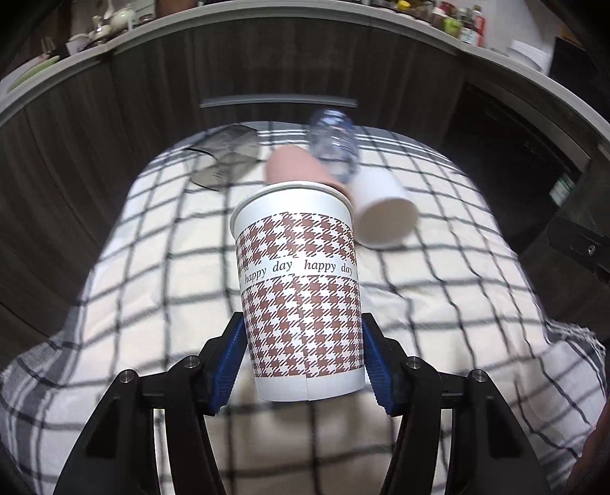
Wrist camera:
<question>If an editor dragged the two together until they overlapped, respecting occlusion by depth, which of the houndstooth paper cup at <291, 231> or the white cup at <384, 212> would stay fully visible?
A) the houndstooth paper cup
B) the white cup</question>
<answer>A) the houndstooth paper cup</answer>
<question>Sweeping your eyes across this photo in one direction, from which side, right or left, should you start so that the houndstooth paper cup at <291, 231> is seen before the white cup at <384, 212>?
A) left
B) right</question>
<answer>A) left</answer>
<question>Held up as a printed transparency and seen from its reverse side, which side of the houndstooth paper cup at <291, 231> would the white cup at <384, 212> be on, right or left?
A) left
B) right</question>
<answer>A) left</answer>
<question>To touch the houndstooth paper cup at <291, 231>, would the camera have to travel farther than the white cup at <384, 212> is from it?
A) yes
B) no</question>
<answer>B) no</answer>
